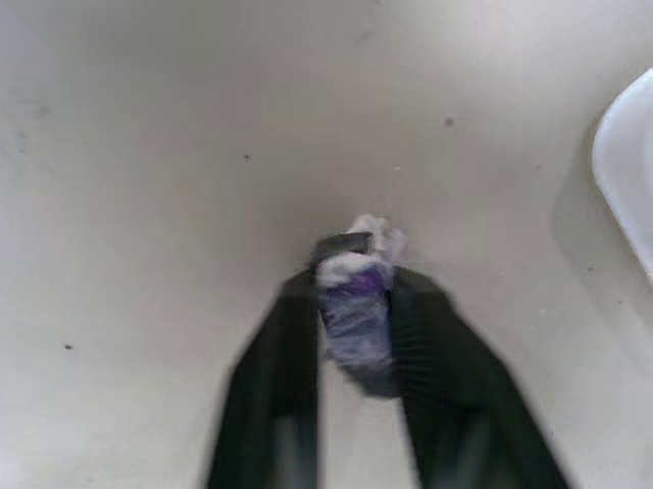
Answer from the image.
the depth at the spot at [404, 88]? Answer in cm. 9.8 centimetres
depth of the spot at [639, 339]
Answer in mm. 127 millimetres
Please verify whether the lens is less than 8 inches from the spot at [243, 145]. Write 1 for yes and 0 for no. 1
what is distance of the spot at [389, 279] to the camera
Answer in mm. 88 millimetres
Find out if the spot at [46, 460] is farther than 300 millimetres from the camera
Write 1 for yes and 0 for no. 0
